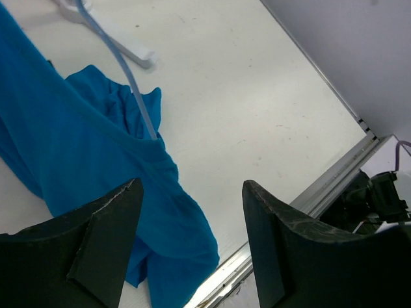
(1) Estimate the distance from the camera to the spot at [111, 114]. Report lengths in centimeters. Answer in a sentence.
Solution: The spot at [111, 114] lies at roughly 42.0 cm from the camera.
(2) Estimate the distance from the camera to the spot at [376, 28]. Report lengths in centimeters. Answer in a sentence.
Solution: The spot at [376, 28] lies at roughly 61.2 cm from the camera.
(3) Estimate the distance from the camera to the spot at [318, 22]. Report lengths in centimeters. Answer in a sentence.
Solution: The spot at [318, 22] lies at roughly 69.8 cm from the camera.
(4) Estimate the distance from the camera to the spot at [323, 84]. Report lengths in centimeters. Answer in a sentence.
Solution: The spot at [323, 84] lies at roughly 68.1 cm from the camera.
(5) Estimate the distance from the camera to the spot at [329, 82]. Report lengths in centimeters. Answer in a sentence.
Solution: The spot at [329, 82] lies at roughly 69.4 cm from the camera.
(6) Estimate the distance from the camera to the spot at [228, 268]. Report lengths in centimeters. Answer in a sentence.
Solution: The spot at [228, 268] lies at roughly 41.7 cm from the camera.
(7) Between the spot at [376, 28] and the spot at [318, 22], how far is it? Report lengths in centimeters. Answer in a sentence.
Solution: Between the spot at [318, 22] and the spot at [376, 28], the distance is 14.4 cm.
